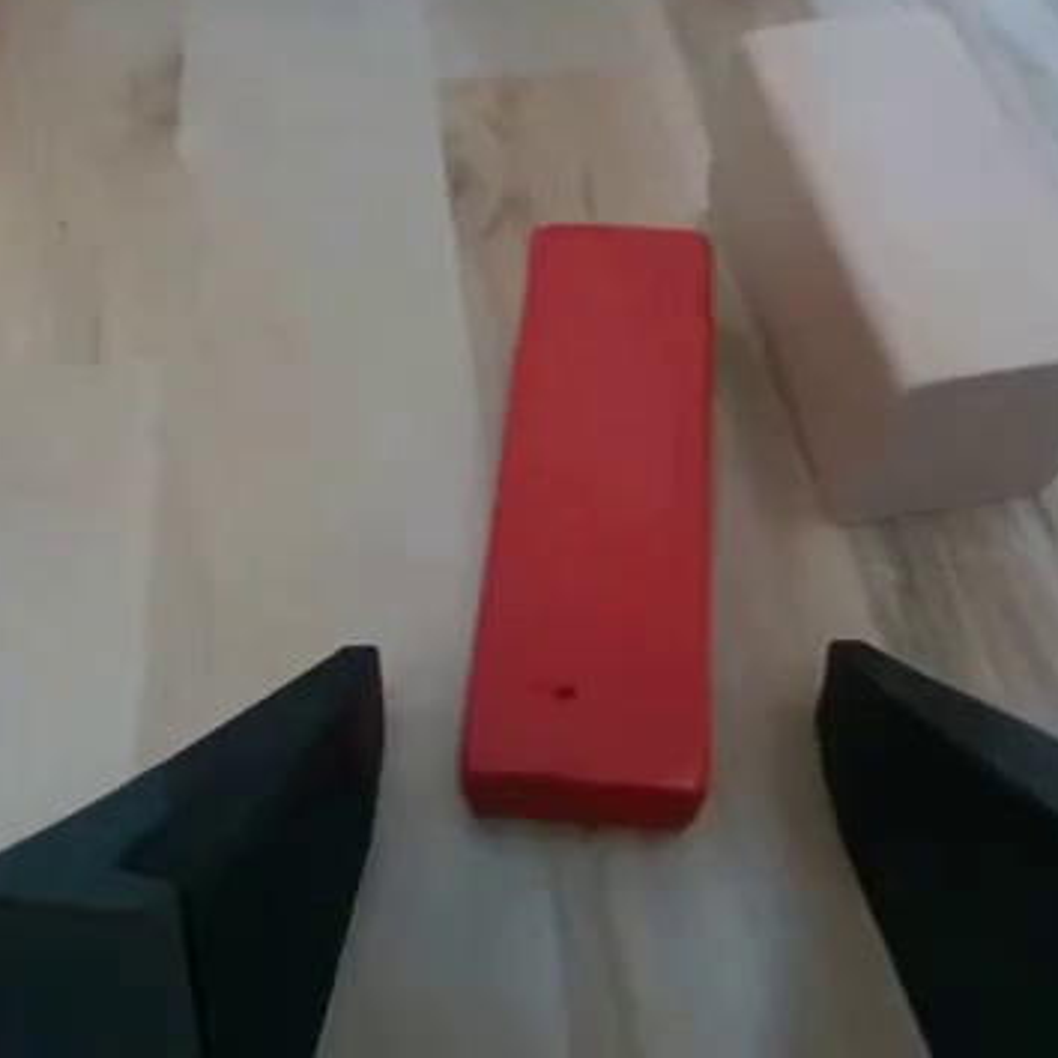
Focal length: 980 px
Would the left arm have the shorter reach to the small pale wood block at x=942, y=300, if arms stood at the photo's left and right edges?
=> no
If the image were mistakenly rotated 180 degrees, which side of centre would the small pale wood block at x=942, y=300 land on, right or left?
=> left
